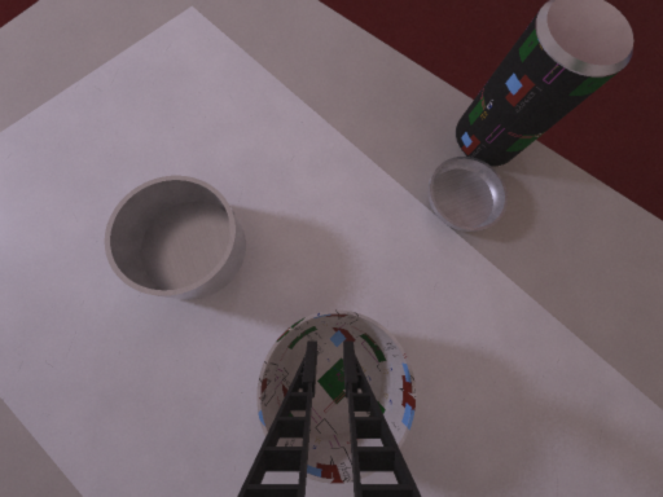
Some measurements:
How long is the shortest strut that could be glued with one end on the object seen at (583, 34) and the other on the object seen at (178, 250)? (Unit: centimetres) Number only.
22.4
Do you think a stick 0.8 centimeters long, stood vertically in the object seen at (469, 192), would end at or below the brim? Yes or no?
yes
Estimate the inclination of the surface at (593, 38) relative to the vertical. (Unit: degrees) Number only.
90
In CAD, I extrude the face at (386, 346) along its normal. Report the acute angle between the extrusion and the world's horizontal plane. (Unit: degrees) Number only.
10
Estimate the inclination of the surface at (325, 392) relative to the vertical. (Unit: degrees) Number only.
90
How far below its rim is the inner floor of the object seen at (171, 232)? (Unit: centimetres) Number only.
4.0
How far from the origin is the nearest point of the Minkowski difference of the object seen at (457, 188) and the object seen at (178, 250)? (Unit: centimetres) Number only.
16.9
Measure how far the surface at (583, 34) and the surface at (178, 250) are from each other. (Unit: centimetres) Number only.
32.8
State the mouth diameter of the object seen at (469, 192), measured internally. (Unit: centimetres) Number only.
6.8
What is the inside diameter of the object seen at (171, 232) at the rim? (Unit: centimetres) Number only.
8.4
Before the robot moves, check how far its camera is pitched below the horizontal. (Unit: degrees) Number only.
75
